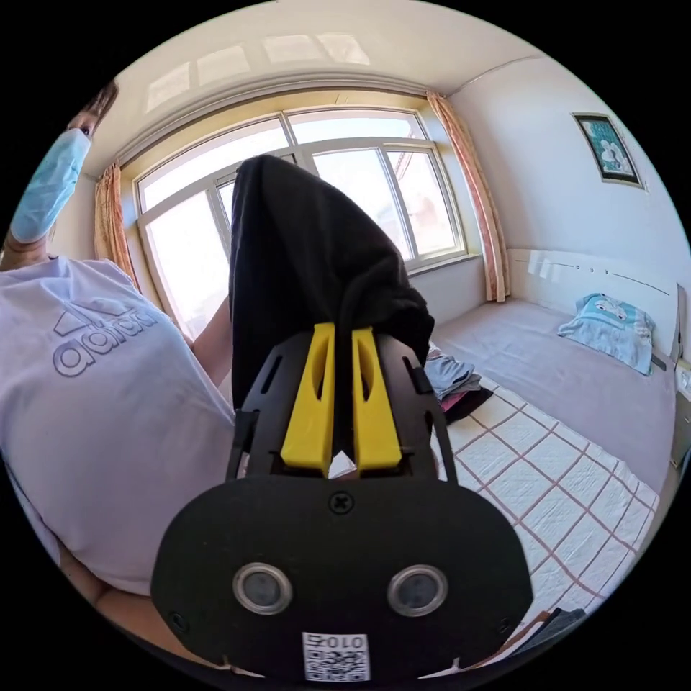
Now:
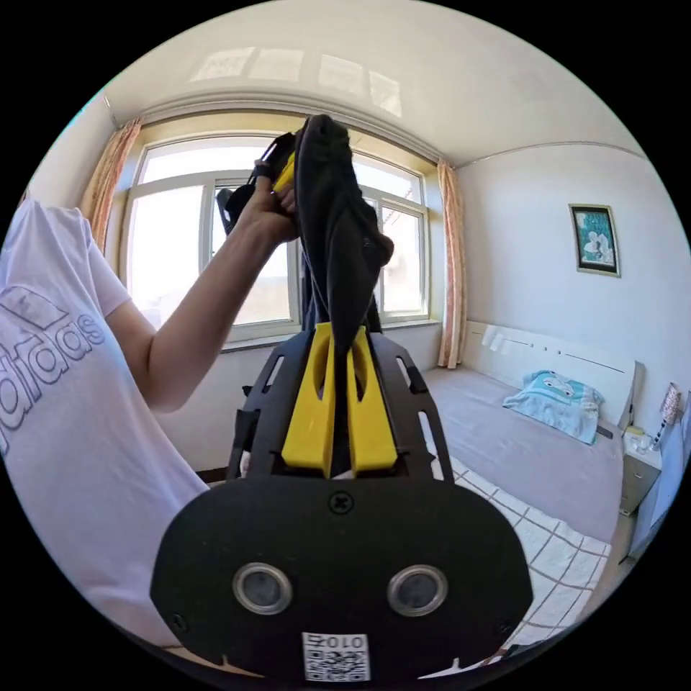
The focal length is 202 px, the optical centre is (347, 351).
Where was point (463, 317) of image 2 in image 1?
[501, 245]
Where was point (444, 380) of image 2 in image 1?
[495, 314]
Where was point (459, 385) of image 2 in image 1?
[511, 318]
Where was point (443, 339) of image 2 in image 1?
[486, 272]
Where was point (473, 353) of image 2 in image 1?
[521, 282]
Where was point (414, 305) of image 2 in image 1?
[450, 242]
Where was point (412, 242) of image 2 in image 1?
[430, 179]
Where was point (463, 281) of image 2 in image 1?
[493, 207]
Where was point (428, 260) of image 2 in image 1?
[452, 194]
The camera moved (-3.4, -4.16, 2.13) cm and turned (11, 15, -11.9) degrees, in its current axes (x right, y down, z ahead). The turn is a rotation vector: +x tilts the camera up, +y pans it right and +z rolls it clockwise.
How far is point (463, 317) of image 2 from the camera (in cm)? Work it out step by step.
Match in image 1: (501, 245)
Lens distortion: too large to triangulate
Depth by eye ~ 200.2 cm
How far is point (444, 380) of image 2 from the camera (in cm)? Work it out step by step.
Match in image 1: (495, 314)
Lens distortion: too large to triangulate
Depth by eye ~ 180.0 cm
